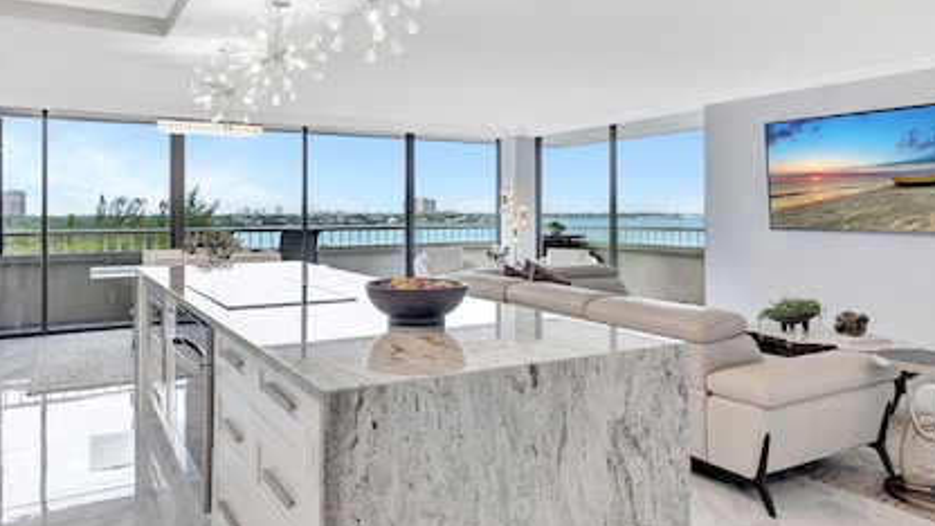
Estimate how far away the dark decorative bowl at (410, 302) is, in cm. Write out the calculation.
Endpoints: (366, 295), (466, 295)
Actual size ≈ 31.1 cm
Size in the image = 466 − 366 = 100 px
Focal length ≈ 670 px
Depth = focal length × actual size / size in the image = 670 × 31.1 / 100 = 208.4 cm
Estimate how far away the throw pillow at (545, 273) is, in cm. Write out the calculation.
Endpoints: (526, 275), (570, 281)
Actual size ≈ 35.9 cm
Size in the image = √((570 − 526)² + (281 − 275)²) = 44 px
Depth = focal length × actual size / size in the image = 670 × 35.9 / 44 = 546.7 cm
